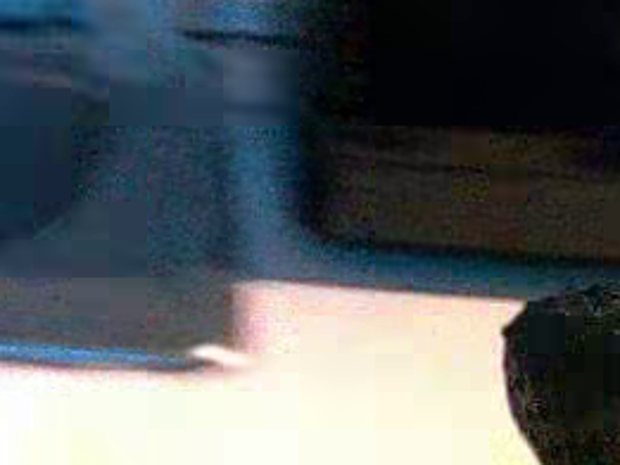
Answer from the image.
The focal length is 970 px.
Prompt: Is the surface at (528, 188) nearer to the camera than the surface at (331, 463), or the other way round?
1) the surface at (528, 188)
2) the surface at (331, 463)
Response: 2)

Prompt: Measure the surface at (331, 463) to the surface at (528, 188), straight line.
1) 0.014 meters
2) 0.134 meters
3) 0.064 meters
4) 0.030 meters
Response: 2)

Prompt: Compare the depth of the surface at (32, 314) and the surface at (288, 150); which is closer to the camera?
1) the surface at (288, 150)
2) the surface at (32, 314)
Response: 2)

